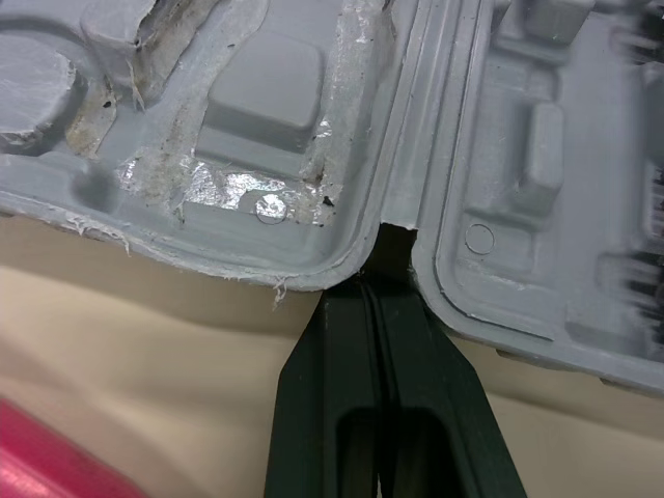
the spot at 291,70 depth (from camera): 98 mm.
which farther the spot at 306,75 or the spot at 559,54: The spot at 559,54.
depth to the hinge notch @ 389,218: 84 mm.
